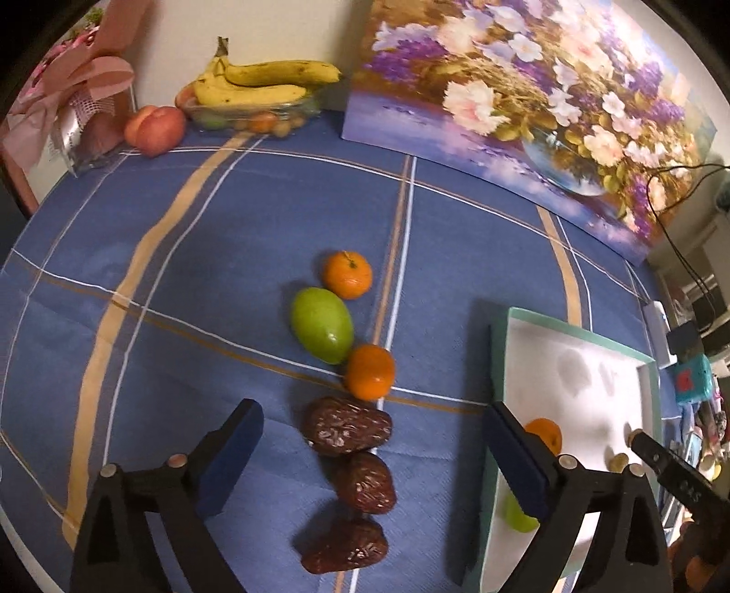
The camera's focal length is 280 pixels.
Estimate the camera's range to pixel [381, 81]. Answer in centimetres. Estimated at 26.7 cm.
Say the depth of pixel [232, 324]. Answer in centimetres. Maybe 18.7 cm.
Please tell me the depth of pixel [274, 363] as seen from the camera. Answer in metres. Close to 0.180 m.
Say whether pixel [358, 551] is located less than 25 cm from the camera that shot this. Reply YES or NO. YES
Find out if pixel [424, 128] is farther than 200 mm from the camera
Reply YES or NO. YES
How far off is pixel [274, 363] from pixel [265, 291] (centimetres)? About 5.7 cm, straight-line.
